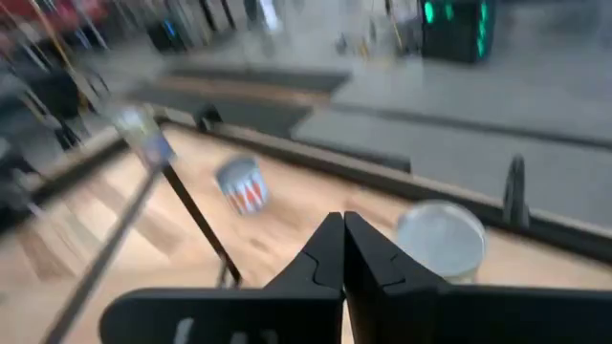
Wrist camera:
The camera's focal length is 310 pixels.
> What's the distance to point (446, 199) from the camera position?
Roughly 37 centimeters
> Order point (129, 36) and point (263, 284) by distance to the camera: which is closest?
Point (263, 284)
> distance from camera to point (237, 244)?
Roughly 40 centimeters
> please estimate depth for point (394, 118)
Roughly 205 centimeters
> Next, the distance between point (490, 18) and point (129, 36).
Roughly 397 centimeters
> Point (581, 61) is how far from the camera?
Roughly 207 centimeters
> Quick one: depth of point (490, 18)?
Roughly 227 centimeters
